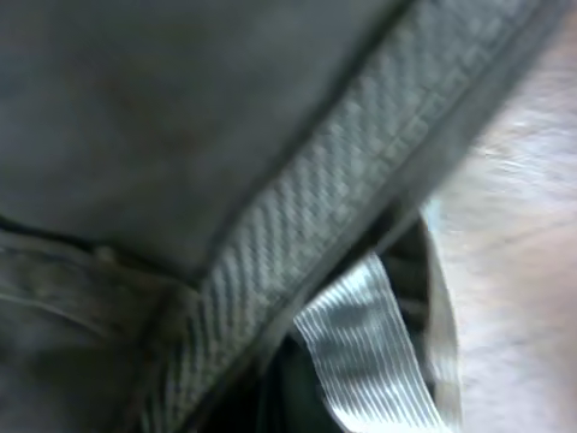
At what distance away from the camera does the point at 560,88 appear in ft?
0.293

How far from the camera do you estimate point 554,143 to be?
0.313 feet

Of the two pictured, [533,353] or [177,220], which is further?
[533,353]

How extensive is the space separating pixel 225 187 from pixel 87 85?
1.29 inches

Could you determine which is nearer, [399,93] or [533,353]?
[399,93]

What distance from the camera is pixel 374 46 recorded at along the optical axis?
0.258ft

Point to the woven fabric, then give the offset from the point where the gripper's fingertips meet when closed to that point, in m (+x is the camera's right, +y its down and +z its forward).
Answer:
(130, 120), offset (-0.027, -0.053, -0.019)

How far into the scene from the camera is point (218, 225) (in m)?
0.086

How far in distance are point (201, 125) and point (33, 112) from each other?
0.032 metres

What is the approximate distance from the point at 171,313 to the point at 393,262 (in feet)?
0.179

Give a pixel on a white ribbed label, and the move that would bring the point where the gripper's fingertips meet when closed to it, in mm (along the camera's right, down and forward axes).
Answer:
(363,349), offset (22, -2, -1)

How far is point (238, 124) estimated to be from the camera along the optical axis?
0.080m

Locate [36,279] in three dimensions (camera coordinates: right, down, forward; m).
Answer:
(-0.056, 0.014, 0.083)

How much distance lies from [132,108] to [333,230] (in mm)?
48

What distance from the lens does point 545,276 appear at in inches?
4.51

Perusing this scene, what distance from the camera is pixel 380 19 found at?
0.077 m

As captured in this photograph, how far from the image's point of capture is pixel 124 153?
0.256 feet

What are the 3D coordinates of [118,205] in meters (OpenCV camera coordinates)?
(-0.036, -0.002, 0.082)

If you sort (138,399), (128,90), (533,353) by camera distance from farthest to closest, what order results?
(533,353)
(138,399)
(128,90)
